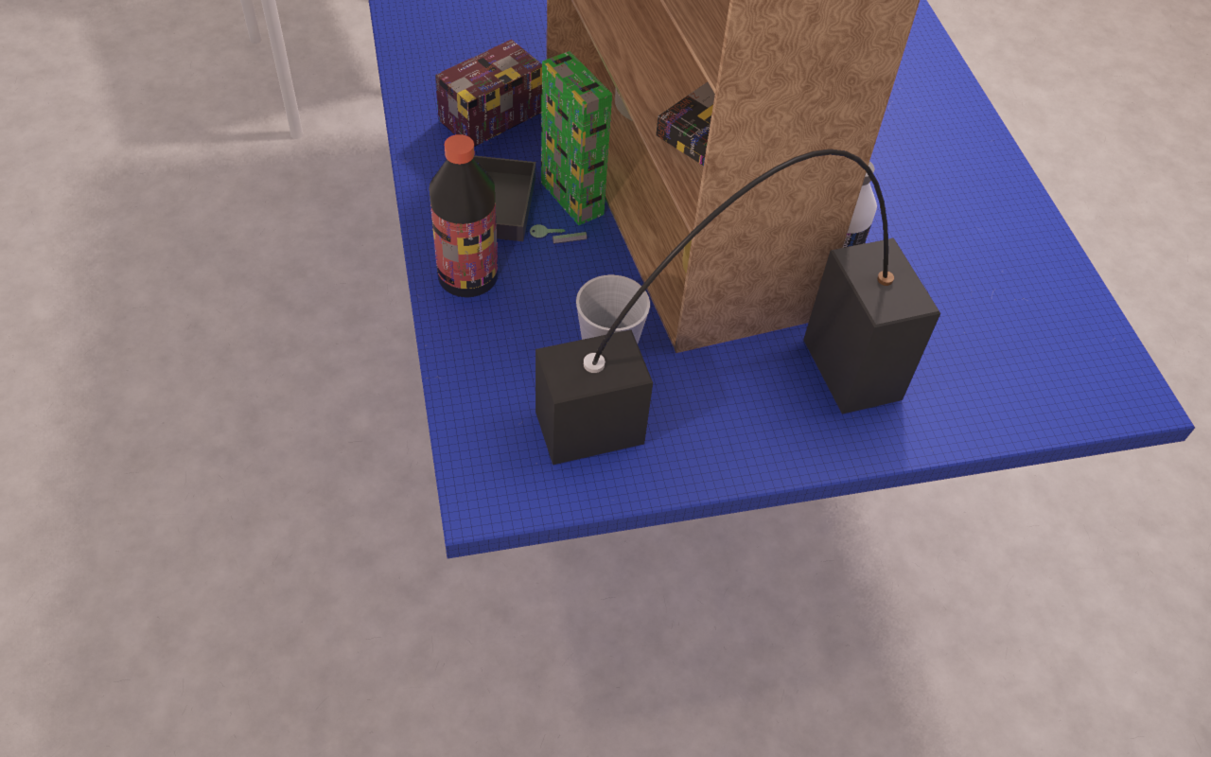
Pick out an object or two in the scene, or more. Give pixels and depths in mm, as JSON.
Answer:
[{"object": "key", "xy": [543, 231], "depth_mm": 1361}, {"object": "box", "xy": [490, 92], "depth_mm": 1402}]

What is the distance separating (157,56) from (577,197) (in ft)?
6.106

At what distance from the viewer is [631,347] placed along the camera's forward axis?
1121 mm

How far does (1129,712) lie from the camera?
187.0 cm

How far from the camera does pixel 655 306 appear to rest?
1.300 m

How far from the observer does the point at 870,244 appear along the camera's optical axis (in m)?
1.170

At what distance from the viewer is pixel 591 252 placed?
134.9 centimetres

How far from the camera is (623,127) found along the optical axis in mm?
1480

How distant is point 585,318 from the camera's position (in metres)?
1.171

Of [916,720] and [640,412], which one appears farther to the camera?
[916,720]

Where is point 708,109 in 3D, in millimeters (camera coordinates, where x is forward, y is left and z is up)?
(1193, -108, 284)

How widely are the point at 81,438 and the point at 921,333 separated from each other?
160.5cm

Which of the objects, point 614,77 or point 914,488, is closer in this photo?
point 614,77

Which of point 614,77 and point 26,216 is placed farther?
point 26,216

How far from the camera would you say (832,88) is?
3.328 ft

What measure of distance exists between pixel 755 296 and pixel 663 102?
0.236 m

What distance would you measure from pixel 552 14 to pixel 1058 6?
7.020 feet

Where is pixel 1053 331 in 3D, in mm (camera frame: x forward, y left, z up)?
(1310, -519, 54)
